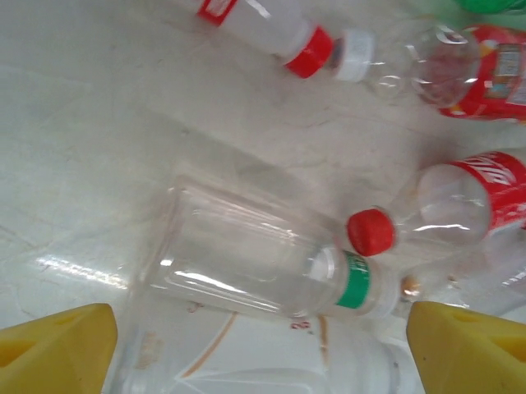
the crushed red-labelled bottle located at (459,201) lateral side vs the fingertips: right
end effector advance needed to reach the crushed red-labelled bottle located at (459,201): 11.7 centimetres
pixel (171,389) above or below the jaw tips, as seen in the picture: below
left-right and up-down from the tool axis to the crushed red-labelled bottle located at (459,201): right 13.0 centimetres and down 2.1 centimetres
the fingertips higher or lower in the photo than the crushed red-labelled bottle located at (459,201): lower
